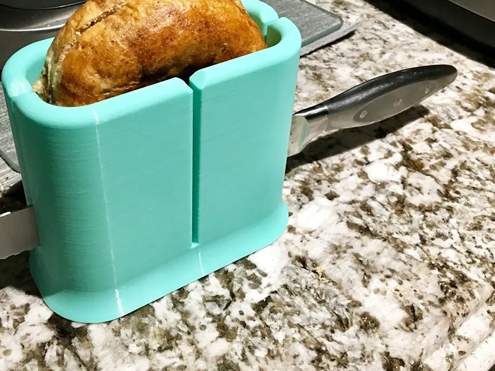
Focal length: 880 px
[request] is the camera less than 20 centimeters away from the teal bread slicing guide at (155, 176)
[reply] no
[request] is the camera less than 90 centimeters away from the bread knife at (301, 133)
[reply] yes
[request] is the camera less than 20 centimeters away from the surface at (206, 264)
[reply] no
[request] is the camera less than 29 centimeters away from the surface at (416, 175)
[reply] no
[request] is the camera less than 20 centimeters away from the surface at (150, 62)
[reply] no
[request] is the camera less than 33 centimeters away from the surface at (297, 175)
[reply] no
